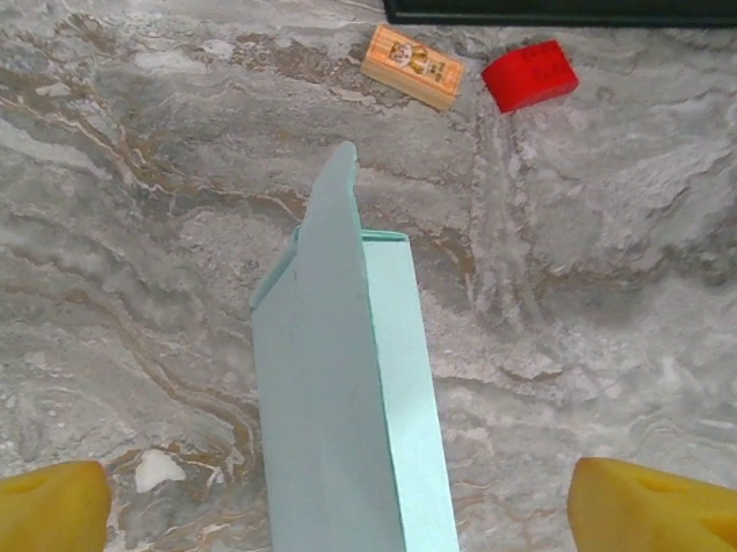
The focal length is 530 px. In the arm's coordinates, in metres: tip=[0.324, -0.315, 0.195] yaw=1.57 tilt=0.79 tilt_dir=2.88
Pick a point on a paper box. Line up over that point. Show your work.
Paper box: at (350, 426)
Where the gripper would land: (244, 474)
Offset right in the picture ≈ 0.016 m
Offset up in the picture ≈ 0.015 m
Picture right, in the arm's axes = (cos(yaw), sin(yaw)) = (cos(1.57), sin(1.57)) = (0.001, 1.000)
Picture up, in the arm's axes = (-sin(yaw), cos(yaw)) = (-1.000, 0.001)
Move = offset right × picture right + offset up × picture up = 0.016 × (0.001, 1.000) + 0.015 × (-1.000, 0.001) = (-0.015, 0.016) m
New position = tip + move = (0.324, -0.315) + (-0.015, 0.016) = (0.309, -0.299) m
Distance to move = √((-0.015)² + 0.016²) = 0.022 m
Lined up already (within 0.02 m)? 0.022 ≥ 0.02, so no
